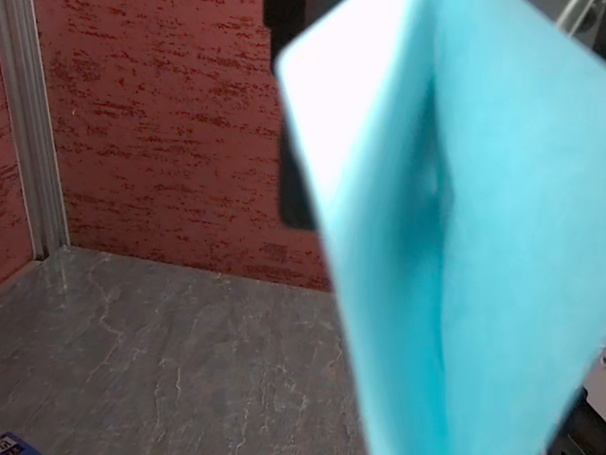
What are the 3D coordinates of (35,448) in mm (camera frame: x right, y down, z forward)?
(-251, 201, 662)

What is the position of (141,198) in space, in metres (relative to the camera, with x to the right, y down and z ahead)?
(-0.225, -0.046, 0.907)

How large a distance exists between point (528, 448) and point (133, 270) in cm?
88.2

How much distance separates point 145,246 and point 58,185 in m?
0.145

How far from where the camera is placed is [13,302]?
85.1 cm

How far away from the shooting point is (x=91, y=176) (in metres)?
0.913

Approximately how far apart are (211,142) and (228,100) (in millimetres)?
70

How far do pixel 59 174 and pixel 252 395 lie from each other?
1.478 ft

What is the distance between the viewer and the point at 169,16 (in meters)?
0.762

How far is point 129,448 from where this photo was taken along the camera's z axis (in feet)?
2.147

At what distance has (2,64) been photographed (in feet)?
2.701

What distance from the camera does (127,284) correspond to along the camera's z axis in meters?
0.879

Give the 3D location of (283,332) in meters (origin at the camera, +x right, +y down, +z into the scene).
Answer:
(-0.016, 0.131, 0.790)

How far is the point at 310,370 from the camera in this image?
0.733m

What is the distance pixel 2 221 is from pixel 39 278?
0.282 ft

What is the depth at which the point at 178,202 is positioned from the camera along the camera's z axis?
894 millimetres

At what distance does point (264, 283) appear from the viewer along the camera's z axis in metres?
0.876

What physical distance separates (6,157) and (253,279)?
35.9 centimetres
